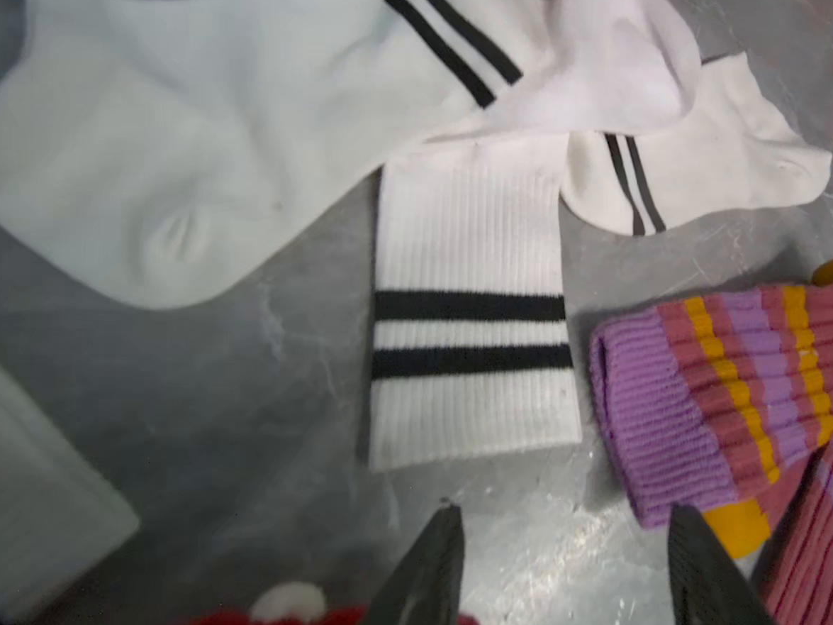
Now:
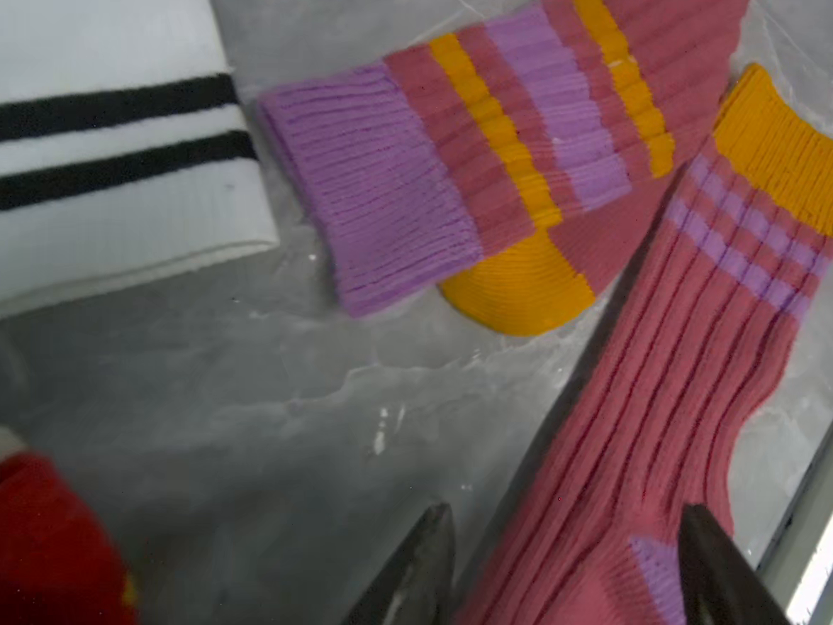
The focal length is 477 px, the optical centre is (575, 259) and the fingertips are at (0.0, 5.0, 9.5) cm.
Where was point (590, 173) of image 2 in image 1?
[787, 437]
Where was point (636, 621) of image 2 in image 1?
out of view
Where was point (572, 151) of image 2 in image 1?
[776, 416]
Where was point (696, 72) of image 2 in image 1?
out of view
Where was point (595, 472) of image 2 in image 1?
out of view
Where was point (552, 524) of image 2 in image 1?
out of view
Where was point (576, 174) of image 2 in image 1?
[780, 436]
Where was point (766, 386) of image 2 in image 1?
out of view
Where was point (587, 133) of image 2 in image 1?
[784, 403]
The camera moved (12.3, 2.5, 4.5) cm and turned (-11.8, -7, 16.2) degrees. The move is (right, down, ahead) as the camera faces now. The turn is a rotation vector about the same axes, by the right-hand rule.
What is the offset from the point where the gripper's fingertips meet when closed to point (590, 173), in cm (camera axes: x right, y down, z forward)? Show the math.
In image 1: (787, 437)
Lens distortion: small
With the camera's turn undone = (787, 437) rotated by (11.8, 7, -16.2) degrees = (879, 266)
Parallax in x = 879 - 590 = 289 px
Pixels from centre = 879 - 575 = 304 px
Depth = (focal length * move right - pixels from centre * move ahead) / parallax = (477 * 12.3 - 304 * 4.5) / 289 = (5867.1 - 1368) / 289 = 4499.1 / 289 = 15.6 cm
Right of the camera ~ 0.5 cm
Down from the camera ~ -2.6 cm
Offset = (right, down, depth) - fingertips = (0.5, -2.6, 15.6) - (0.0, 5.0, 9.5) = (0.5, -7.6, 6.1) cm
Between the fingers? no
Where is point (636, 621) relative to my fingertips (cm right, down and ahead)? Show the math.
In image 1: out of view, so can't triangulate
Estimated depth ~ 14.5 cm
Right of the camera ~ 1.9 cm
Down from the camera ~ 10.3 cm
Offset = (right, down, depth) - fingertips = (1.9, 10.3, 14.5) - (0.0, 5.0, 9.5) = (1.9, 5.3, 5.0) cm
Between the fingers? no
